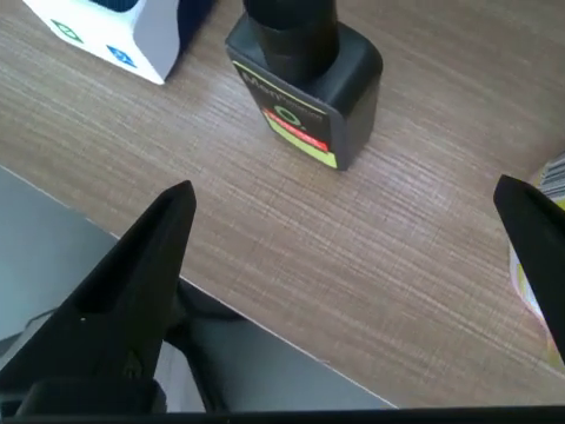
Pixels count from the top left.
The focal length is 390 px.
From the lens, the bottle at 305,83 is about 16 cm away.
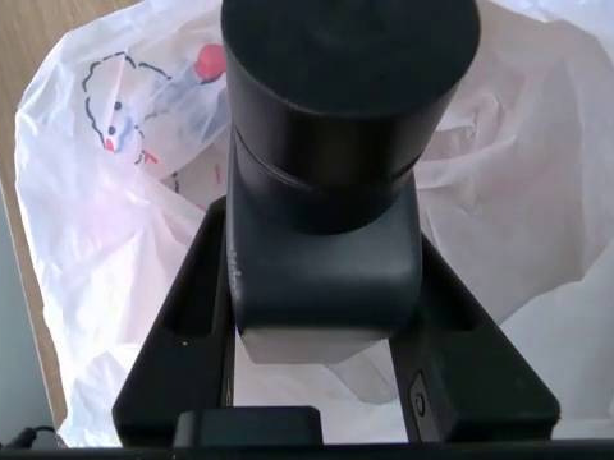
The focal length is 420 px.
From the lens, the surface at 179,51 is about 20 cm away.
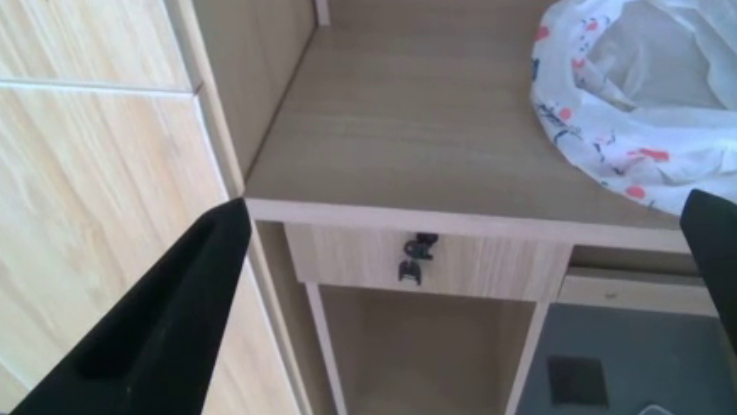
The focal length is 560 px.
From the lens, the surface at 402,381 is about 97 cm away.
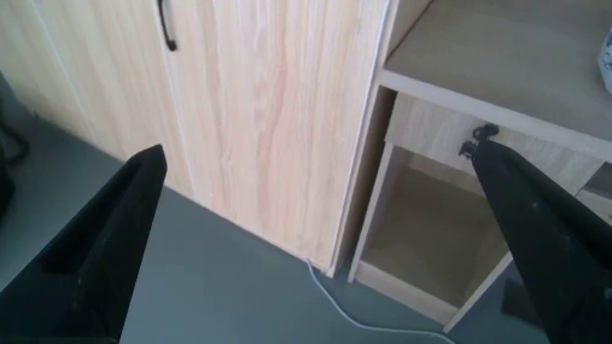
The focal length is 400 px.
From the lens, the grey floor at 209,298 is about 101 cm away.
